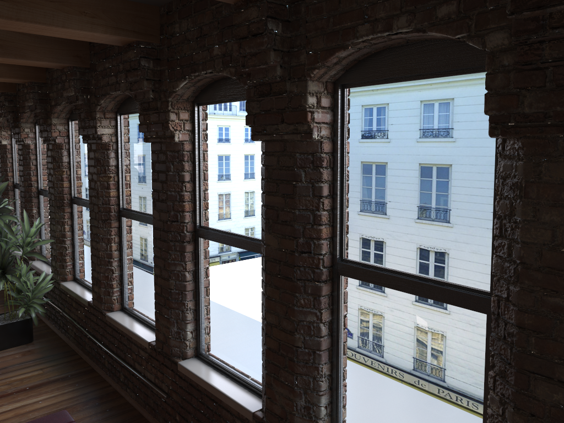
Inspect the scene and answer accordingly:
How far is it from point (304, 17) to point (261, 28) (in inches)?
9.1

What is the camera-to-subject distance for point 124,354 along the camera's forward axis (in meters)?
4.59

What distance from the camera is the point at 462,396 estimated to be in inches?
84.8

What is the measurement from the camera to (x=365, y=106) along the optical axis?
2502mm

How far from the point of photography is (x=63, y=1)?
318 cm

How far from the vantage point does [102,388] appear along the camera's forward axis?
478 centimetres

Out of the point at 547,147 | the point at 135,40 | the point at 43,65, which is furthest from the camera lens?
the point at 43,65

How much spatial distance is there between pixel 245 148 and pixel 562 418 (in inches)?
89.9

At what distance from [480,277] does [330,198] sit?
87cm

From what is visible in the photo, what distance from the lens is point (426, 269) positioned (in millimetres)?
2286

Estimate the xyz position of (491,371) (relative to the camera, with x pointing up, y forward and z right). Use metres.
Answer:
(-0.73, 1.96, 0.84)

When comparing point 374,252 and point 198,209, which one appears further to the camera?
point 198,209

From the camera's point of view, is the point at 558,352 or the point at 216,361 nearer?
the point at 558,352

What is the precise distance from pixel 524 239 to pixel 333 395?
59.5 inches

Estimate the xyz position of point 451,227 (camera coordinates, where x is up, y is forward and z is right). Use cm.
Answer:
(-17, 217, 76)

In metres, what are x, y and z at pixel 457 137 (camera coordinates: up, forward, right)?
(0.22, 2.13, 0.77)

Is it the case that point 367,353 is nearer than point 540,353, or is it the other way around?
point 540,353

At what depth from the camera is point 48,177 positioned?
20.2ft

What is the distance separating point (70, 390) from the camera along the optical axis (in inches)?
187

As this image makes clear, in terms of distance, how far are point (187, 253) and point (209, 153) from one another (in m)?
0.80

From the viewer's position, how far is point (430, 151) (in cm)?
223

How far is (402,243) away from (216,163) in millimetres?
1669

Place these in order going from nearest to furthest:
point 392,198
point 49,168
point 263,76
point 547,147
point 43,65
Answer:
point 547,147, point 392,198, point 263,76, point 43,65, point 49,168
